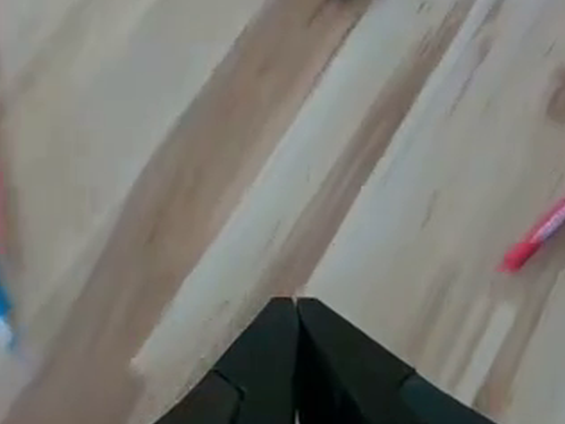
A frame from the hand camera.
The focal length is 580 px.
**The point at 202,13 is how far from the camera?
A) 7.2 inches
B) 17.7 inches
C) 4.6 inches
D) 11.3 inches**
D)

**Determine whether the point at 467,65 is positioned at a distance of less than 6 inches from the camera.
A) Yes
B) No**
B)

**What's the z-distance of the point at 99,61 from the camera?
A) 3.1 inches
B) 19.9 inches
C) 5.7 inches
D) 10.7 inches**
D)

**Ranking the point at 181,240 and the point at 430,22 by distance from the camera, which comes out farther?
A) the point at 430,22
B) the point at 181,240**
A)

